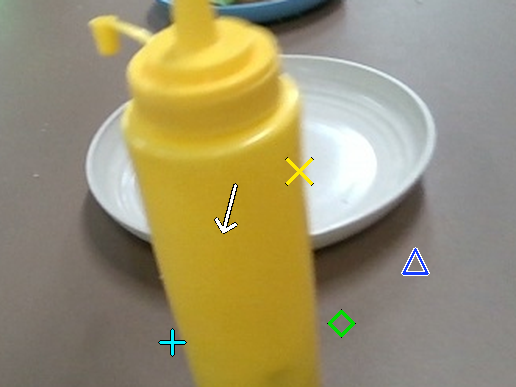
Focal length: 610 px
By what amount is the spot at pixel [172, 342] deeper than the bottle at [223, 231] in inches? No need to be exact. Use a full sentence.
Relative to the camera, the spot at pixel [172, 342] is deeper than the bottle at [223, 231] by 4 in.
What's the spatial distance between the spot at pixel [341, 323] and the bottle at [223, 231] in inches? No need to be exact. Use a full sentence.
The bottle at [223, 231] lies at a distance from the spot at pixel [341, 323] of about 5 in.
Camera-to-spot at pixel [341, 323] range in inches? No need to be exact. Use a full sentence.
The distance between the camera and the spot at pixel [341, 323] comes out to 11 in.
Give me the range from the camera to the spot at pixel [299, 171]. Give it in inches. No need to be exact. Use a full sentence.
The spot at pixel [299, 171] appears at a camera distance of 6 in.
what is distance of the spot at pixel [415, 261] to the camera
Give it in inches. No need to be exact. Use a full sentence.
The spot at pixel [415, 261] lies at roughly 12 in from the camera.
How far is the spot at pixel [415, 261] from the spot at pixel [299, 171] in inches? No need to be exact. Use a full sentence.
Measured point to point, the spot at pixel [415, 261] and the spot at pixel [299, 171] are 6 in apart.
